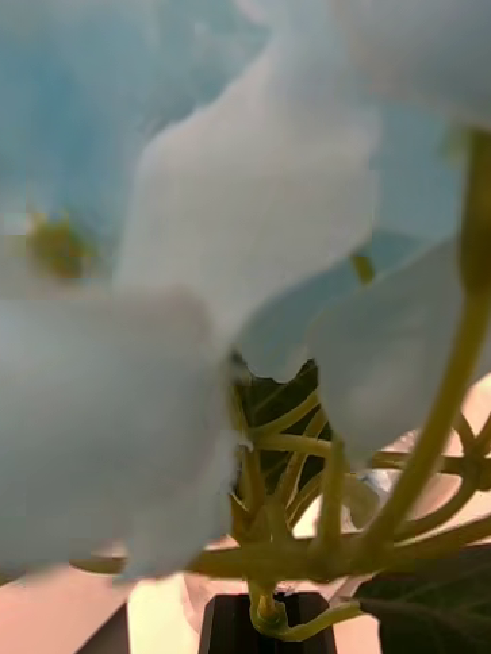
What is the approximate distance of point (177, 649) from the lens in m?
0.751

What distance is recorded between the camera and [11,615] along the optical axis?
7.696 feet

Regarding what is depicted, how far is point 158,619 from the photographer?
2.760 feet

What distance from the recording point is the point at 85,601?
2.445m
